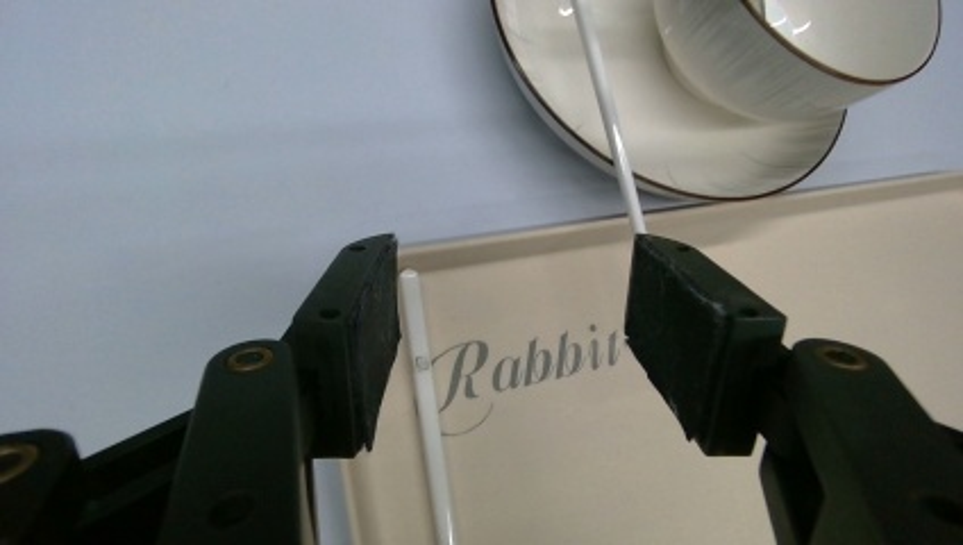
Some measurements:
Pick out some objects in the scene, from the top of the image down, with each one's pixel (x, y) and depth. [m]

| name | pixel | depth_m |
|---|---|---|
| white cup | [764, 60] | 0.177 |
| white saucer | [680, 144] | 0.231 |
| white stick | [630, 198] | 0.181 |
| white stick | [409, 282] | 0.180 |
| beige tray | [557, 434] | 0.185 |

